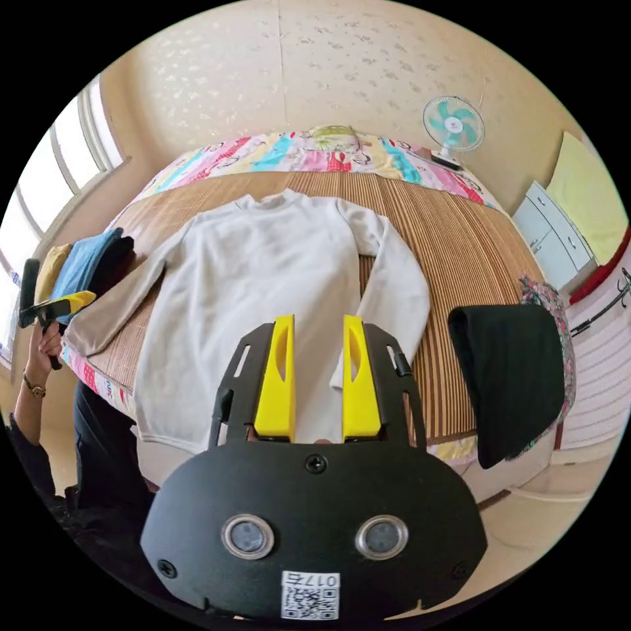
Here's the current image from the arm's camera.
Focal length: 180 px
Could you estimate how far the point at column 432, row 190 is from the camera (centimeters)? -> 59.1
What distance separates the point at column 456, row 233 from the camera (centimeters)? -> 47.0
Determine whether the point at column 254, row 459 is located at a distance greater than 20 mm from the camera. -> Yes.
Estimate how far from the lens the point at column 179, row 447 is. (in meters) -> 0.243
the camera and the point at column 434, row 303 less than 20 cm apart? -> No.
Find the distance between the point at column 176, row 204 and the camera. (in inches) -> 23.9
